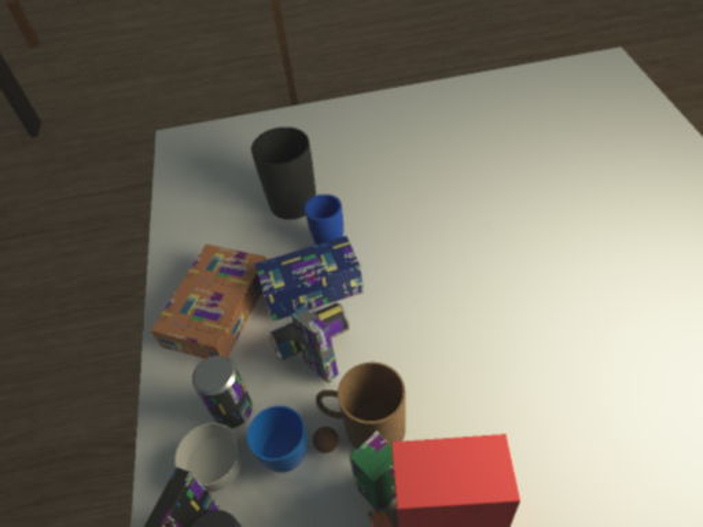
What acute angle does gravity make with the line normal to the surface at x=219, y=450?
0 degrees.
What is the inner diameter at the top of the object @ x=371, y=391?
9 cm.
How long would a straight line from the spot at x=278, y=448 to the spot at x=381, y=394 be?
18 cm.
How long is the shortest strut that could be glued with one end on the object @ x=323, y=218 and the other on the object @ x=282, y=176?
6 cm.
